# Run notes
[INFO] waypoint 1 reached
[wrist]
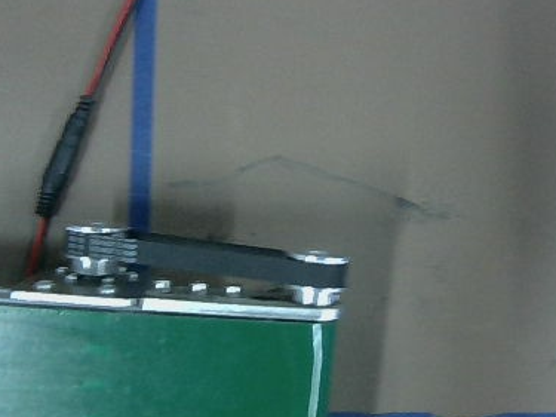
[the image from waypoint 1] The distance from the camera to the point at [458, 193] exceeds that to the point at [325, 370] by 6.4 centimeters.
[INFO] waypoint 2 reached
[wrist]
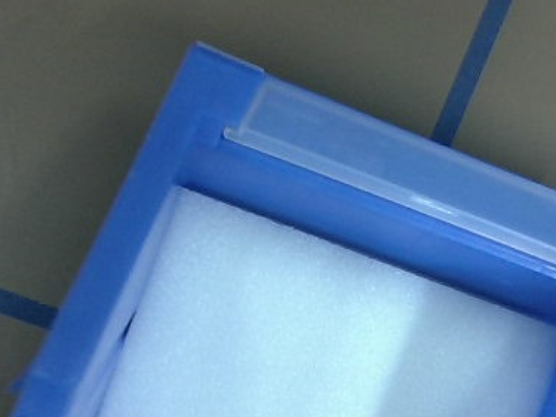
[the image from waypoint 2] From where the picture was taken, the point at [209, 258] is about 28.8 centimeters away.
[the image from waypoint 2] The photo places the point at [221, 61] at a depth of 25.9 centimeters.
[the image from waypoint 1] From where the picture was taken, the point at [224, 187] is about 33.5 centimeters away.
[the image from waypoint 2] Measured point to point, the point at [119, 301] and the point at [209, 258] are 7.1 centimeters apart.
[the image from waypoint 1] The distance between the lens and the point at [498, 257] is 34.4 centimeters.
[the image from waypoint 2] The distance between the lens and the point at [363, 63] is 31.3 centimeters.
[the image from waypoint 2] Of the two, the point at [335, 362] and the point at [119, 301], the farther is the point at [335, 362].
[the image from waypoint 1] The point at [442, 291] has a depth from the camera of 34.4 centimeters.
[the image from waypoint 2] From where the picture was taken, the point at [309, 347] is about 29.3 centimeters away.
